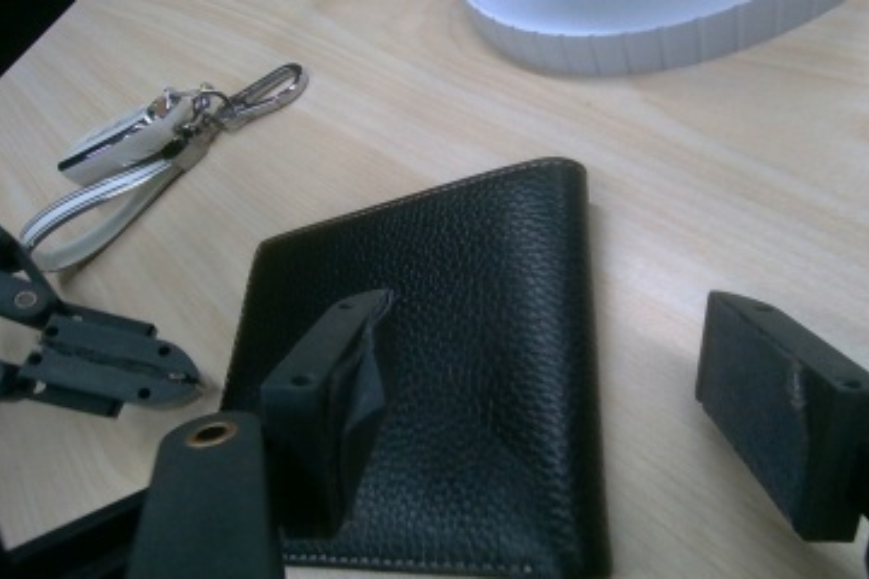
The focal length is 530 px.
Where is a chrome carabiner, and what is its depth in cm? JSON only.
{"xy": [249, 104], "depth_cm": 23.3}
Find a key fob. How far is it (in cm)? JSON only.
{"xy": [129, 141], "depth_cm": 22.6}
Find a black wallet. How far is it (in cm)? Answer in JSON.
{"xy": [479, 503], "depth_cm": 11.1}
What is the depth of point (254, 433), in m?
0.064
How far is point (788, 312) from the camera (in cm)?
11.9
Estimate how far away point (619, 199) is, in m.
0.147
